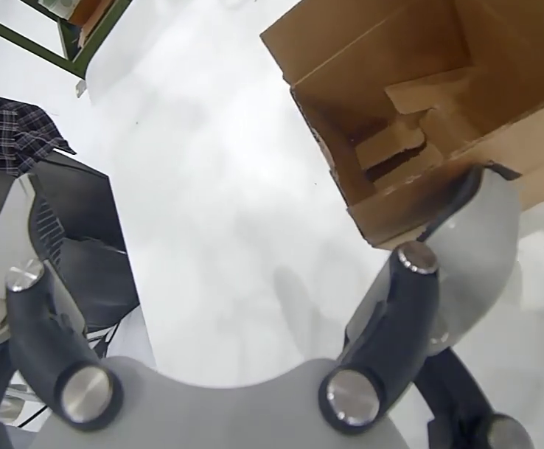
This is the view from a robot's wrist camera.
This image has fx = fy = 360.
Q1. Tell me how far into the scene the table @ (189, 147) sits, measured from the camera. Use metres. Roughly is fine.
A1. Roughly 0.32m.

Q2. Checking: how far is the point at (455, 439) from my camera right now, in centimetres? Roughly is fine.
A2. About 9cm from the camera.

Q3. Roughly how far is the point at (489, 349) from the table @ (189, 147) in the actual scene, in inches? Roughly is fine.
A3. Close to 10in.

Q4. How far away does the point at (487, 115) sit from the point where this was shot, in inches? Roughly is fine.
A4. Close to 7in.

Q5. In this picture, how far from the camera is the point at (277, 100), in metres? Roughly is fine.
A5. I'd estimate 0.27m.

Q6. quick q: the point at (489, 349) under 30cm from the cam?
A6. yes

